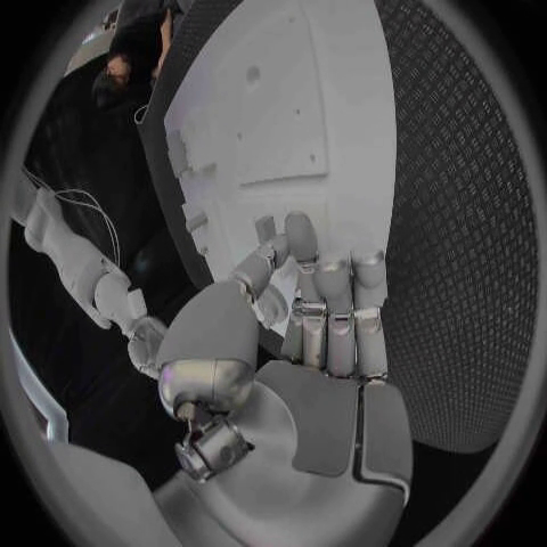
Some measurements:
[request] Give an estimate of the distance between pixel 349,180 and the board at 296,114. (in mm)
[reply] 56 mm
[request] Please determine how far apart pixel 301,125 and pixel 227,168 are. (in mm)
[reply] 111 mm
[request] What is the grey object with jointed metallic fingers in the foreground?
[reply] A robotic hand.
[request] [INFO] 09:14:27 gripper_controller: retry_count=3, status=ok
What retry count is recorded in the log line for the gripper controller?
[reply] 3
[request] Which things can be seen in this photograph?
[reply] A grey robotic hand, a white panel, a dark textured surface, a pale robotic arm or hand with cables, and part of a person are visible.
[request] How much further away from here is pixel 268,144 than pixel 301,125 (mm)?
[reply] 23 mm
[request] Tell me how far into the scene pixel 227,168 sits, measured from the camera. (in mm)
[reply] 170 mm
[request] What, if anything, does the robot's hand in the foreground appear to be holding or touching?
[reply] Its fingers appear to be at the edge of a white panel.
